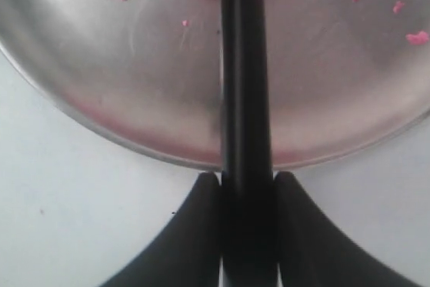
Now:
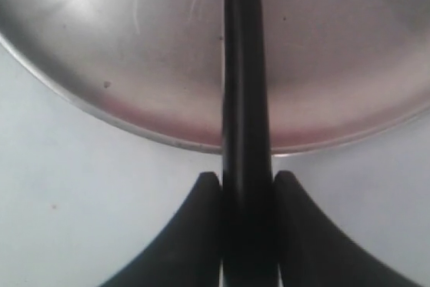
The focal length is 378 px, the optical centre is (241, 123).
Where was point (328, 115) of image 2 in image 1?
[300, 139]
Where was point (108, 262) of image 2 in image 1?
[88, 269]
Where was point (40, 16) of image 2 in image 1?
[41, 33]
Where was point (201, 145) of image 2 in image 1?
[186, 161]
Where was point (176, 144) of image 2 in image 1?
[163, 158]
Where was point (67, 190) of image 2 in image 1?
[52, 198]
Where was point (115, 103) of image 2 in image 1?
[107, 118]
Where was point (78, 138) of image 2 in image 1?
[67, 149]
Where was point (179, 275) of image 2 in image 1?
on the gripper
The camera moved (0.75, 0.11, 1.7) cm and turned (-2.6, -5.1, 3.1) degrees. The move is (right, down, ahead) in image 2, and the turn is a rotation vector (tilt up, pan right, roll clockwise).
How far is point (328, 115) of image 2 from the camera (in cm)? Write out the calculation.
Match in image 1: (300, 139)
Lens distortion: small
Without the rotation = (300, 139) rotated by (2.6, 5.1, -3.1) degrees = (335, 118)
Shift in x = 335 - 328 = 7 px, too small to triangulate
Depth: about 15.5 cm
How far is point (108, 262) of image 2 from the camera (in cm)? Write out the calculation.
Match in image 1: (88, 269)
Lens distortion: small
Without the rotation = (88, 269) rotated by (2.6, 5.1, -3.1) degrees = (135, 252)
Shift in x = 135 - 108 = 27 px
Pixels from centre = 135 - 241 = -106 px
Depth = (focal length * move right - pixels from centre * move ahead) / shift = (378 * 0.75 - (-106) * 1.7) / 27 = (283.5 - (-180.2)) / 27 = 463.7 / 27 = 17.2 cm
